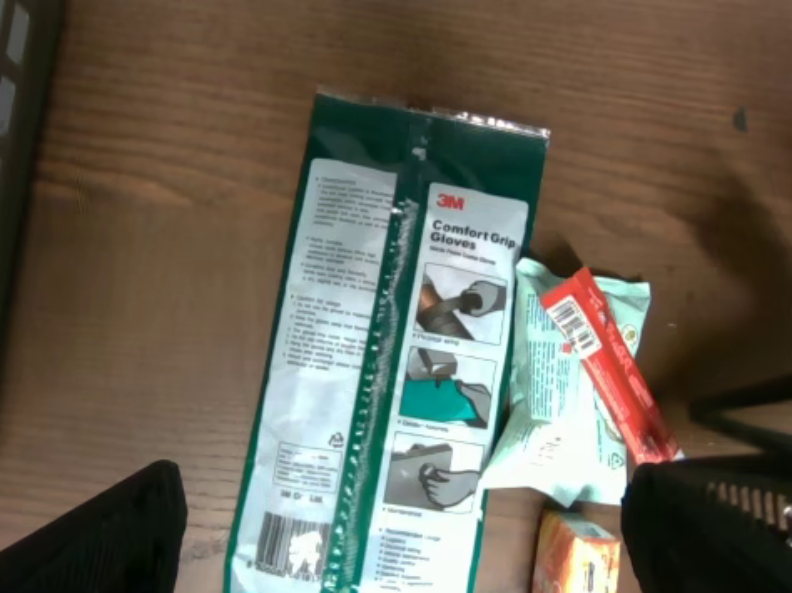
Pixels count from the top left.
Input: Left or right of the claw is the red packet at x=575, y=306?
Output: right
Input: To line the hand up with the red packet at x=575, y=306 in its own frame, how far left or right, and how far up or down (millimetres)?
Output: 91 mm to the right, then 54 mm down
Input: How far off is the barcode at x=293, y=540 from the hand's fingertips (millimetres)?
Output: 212 mm
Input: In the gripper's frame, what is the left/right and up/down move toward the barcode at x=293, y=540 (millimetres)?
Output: 55 mm to the left, then 161 mm down
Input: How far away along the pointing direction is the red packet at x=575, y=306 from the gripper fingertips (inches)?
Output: 7.2 in
